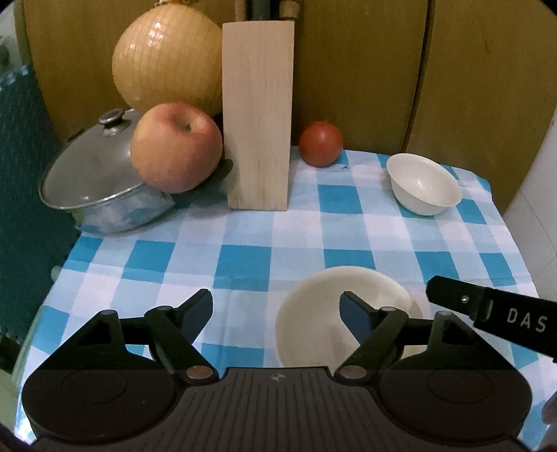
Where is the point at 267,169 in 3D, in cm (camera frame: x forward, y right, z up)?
(27.5, -1.1, 7.2)

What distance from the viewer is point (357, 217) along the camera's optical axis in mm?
292

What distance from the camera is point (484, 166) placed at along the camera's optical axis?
38.2 centimetres

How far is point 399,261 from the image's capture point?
0.820ft

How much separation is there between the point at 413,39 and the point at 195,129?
320 mm

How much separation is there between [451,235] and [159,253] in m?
0.344

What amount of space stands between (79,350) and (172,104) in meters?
0.180

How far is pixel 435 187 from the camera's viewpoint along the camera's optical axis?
33.3cm

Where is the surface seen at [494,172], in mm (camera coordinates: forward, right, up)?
(385, 448, 133)

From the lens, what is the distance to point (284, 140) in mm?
255

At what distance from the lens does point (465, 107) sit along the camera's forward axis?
11.93 inches

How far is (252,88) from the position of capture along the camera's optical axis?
22.2 cm

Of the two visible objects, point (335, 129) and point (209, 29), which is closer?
point (209, 29)

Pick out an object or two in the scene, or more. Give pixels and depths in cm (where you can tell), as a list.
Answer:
- lidded metal pot (101,184)
- checked tablecloth (244,236): 27.1 cm
- netted yellow fruit (167,59): 20.4 cm
- cream plate (313,313)
- wooden knife block (258,115): 24.2 cm
- apple (176,146): 16.9 cm

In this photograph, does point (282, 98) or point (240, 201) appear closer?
point (282, 98)

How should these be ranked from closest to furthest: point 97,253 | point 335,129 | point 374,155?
point 97,253 → point 335,129 → point 374,155

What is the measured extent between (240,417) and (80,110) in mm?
621

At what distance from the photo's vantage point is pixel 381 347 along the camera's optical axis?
0.072 metres
